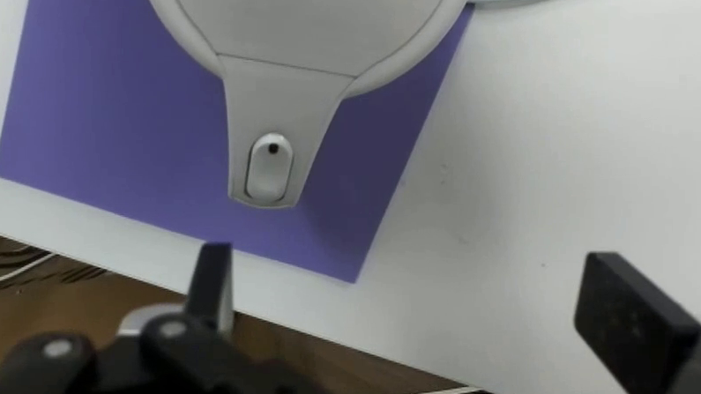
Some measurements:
What's nearer the camera in this picture, the point at (x=329, y=137) or the point at (x=322, y=71)? Tell me briefly.
the point at (x=322, y=71)

The point at (x=345, y=330) or the point at (x=309, y=72): which one is nearer the camera? Tell me briefly.
The point at (x=309, y=72), by the look of it.

Range to the point at (x=95, y=107)? No need to be exact. Tell me briefly.
The depth is 40 cm.

